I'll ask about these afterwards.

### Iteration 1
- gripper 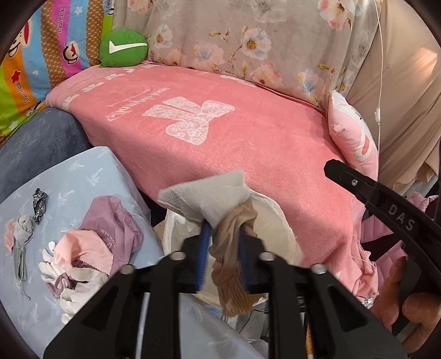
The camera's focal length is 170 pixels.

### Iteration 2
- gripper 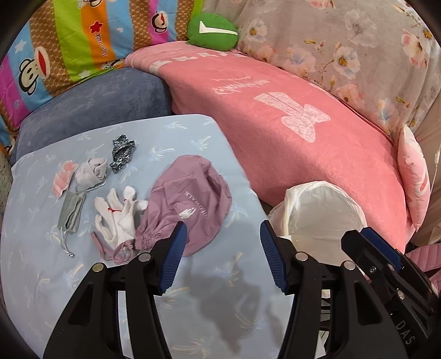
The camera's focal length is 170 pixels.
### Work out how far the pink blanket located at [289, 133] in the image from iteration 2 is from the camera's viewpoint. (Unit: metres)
Looks like 0.386m.

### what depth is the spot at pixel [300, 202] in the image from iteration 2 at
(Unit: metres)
About 0.365m.

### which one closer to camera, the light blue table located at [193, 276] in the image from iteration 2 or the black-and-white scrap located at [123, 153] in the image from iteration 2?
The light blue table is nearer the lens.

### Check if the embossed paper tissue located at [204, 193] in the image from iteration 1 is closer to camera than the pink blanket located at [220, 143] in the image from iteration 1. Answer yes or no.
yes

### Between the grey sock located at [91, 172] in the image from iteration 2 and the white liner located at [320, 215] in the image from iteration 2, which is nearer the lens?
Looks like the grey sock.

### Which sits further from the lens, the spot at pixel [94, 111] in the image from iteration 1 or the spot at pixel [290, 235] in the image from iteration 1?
The spot at pixel [94, 111] in the image from iteration 1, by depth.

